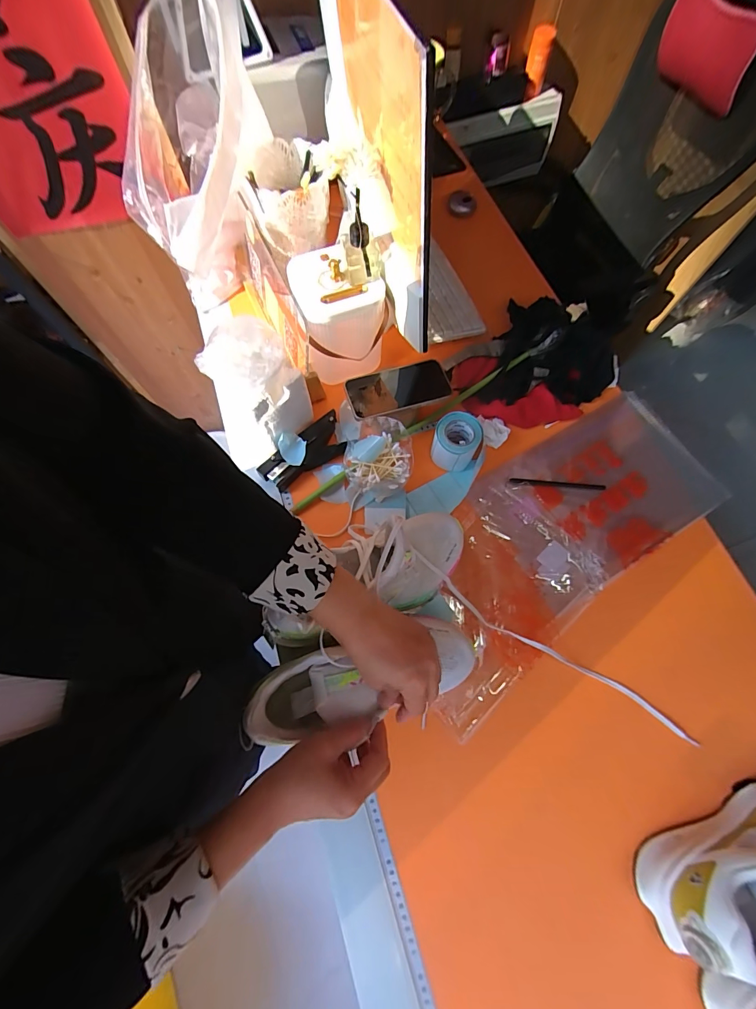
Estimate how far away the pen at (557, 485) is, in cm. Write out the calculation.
Opposite edges: (508, 481), (605, 488)
Real size parallel to the image plane ~ 15.0 cm
Apparent size = sqrt((605 - 508)**2 + (488 - 481)**2) = 97 px
Focal length ~ 390 px
Distance from the camera = focal length * real size / apparent size = 390 * 15.0 / 97 = 60.3 cm
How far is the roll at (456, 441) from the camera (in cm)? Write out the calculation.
Opposite edges: (456, 410), (456, 471)
Real size parallel to the image plane ~ 9.2 cm
Apparent size = 471 - 410 = 61 px
Distance from the camera = focal length * real size / apparent size = 390 * 9.2 / 61 = 58.8 cm
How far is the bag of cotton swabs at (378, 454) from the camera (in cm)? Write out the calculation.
Opposite edges: (379, 417), (379, 501)
Real size parallel to the image plane ~ 12.3 cm
Apparent size = 501 - 417 = 84 px
Distance from the camera = focal length * real size / apparent size = 390 * 12.3 / 84 = 57.1 cm
